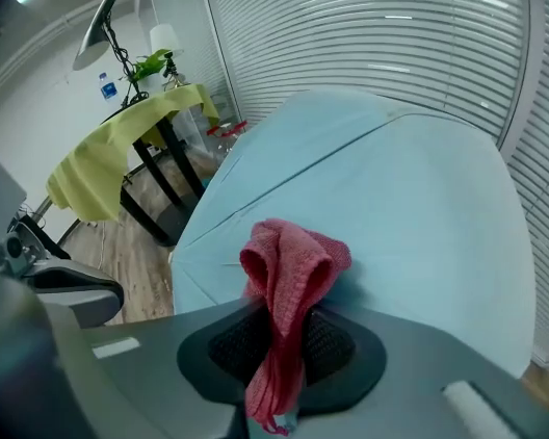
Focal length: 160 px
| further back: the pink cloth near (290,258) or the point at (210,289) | The point at (210,289). |
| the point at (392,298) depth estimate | 3in. |
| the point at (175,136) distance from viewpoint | 31in. |
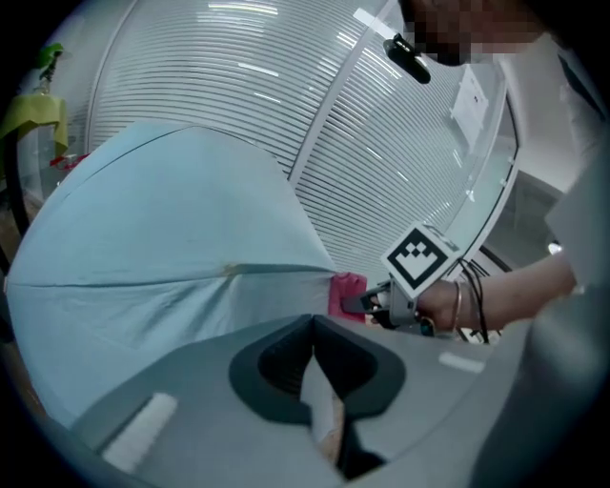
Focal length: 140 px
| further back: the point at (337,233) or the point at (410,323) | The point at (337,233). |
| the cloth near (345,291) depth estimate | 9in. |
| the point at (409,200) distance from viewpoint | 27in. |
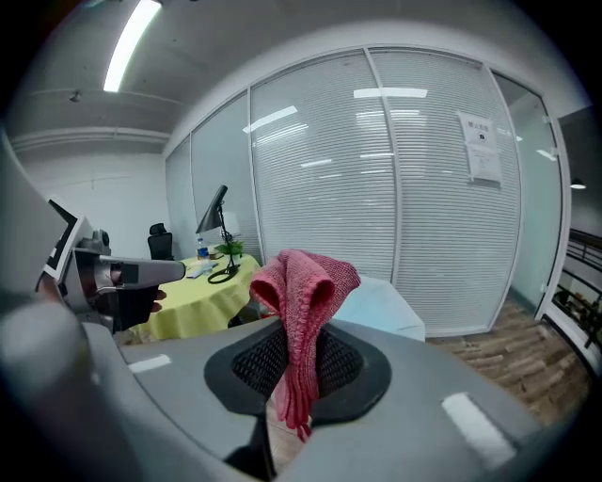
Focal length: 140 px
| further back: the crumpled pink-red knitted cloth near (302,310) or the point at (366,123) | The point at (366,123). |
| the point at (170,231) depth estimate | 94in. |
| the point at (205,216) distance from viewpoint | 28in. |
